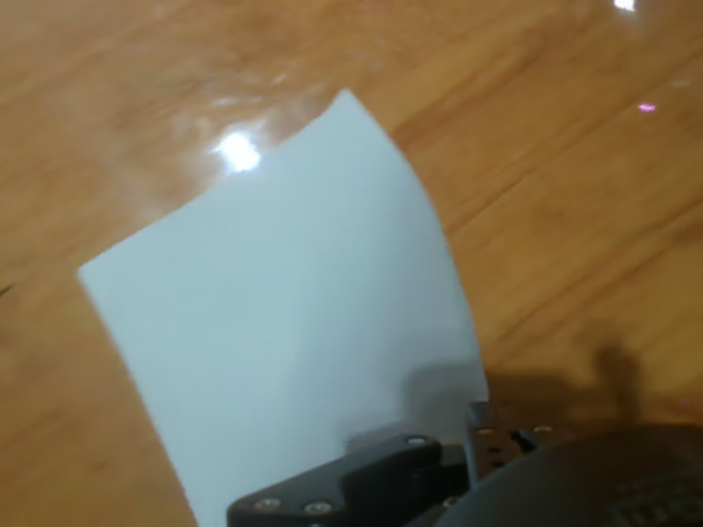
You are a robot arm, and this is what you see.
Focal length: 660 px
[request] Compute the depth of the spot at pixel (x=30, y=308) in camera coordinates. In mm, please. Reply in plain English.
[reply] The camera sees the spot at pixel (x=30, y=308) at a depth of 429 mm.
[request] Any idea how far the spot at pixel (x=640, y=341) is from the spot at pixel (x=30, y=308), in mm? Reply in plain English.
[reply] A straight line from the spot at pixel (x=640, y=341) to the spot at pixel (x=30, y=308) would be 401 mm long.
[request] Now find how far the spot at pixel (x=637, y=347) is from the spot at pixel (x=15, y=353). In mm, please. Reply in plain English.
[reply] The 3D distance between the spot at pixel (x=15, y=353) and the spot at pixel (x=637, y=347) comes to 407 mm.
[request] What's the depth to the spot at pixel (x=552, y=145), in mm? Reply in plain English.
[reply] The distance between the camera and the spot at pixel (x=552, y=145) comes out to 444 mm.
[request] Say the depth of the spot at pixel (x=15, y=353). In mm, please. Reply in plain English.
[reply] The range from the camera to the spot at pixel (x=15, y=353) is 429 mm.
[request] what's the real distance the spot at pixel (x=63, y=232) to the spot at pixel (x=552, y=145)
In mm, please. Reply in plain English.
[reply] Straight-line distance, the spot at pixel (x=63, y=232) to the spot at pixel (x=552, y=145): 324 mm.
